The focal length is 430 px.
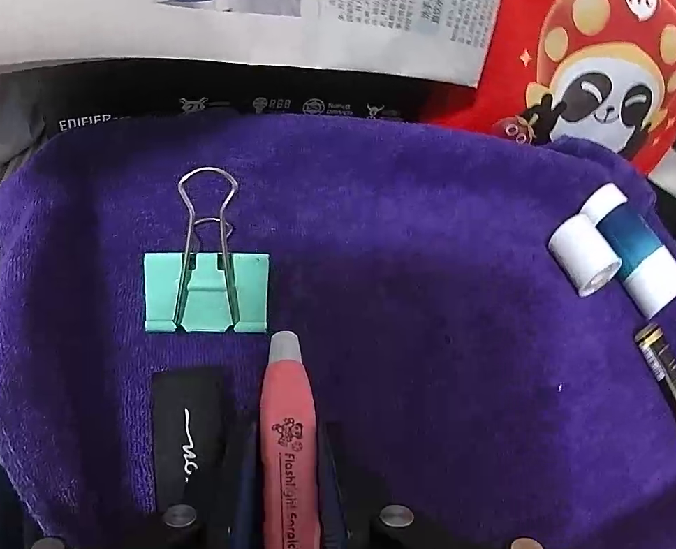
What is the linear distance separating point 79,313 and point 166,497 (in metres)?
0.065

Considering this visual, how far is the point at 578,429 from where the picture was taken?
0.150 metres

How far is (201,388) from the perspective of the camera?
0.388 feet

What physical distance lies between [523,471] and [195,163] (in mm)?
172

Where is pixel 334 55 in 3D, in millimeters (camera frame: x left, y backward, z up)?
(-1, -156, 88)

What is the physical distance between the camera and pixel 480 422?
142 millimetres

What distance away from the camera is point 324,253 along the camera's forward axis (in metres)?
0.172

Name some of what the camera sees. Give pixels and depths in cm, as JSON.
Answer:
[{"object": "purple towel", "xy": [431, 287], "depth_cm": 17.5}, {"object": "pink flashlight earpick", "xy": [289, 469], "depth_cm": 10.7}, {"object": "green binder clip", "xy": [207, 290], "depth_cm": 13.4}]

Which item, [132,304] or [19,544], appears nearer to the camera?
[19,544]

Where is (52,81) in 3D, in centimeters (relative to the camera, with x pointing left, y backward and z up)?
(13.2, -15.8, 9.9)

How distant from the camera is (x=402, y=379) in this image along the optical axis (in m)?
0.146

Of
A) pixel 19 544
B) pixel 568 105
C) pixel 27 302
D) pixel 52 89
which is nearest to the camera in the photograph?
pixel 19 544

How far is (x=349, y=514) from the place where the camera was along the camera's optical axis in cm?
7.6

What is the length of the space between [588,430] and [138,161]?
0.706 feet

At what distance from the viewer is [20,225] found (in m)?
0.115

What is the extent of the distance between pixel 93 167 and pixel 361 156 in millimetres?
113

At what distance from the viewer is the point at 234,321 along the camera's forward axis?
0.454ft

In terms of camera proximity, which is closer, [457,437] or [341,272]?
[457,437]
